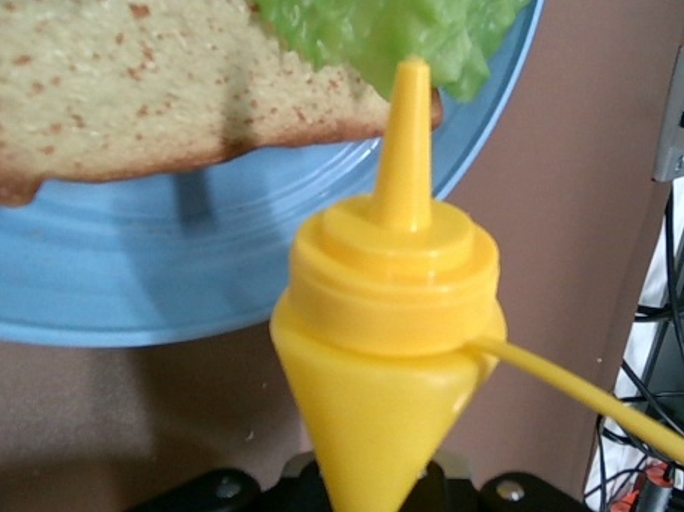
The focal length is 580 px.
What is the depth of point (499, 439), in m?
0.321
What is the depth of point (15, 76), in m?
0.094
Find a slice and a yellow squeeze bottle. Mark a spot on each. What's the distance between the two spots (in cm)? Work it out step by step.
Slice: at (84, 81), depth: about 10.1 cm
Yellow squeeze bottle: at (392, 284), depth: about 9.0 cm
Gap across the image: about 6.5 cm
Depth gap = 10.1 - 9.0 = 1.1 cm
Straight-line distance = sqrt(gap across the image^2 + depth gap^2) = sqrt(6.5^2 + 1.1^2) = 6.6 cm
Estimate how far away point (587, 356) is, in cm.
37.4
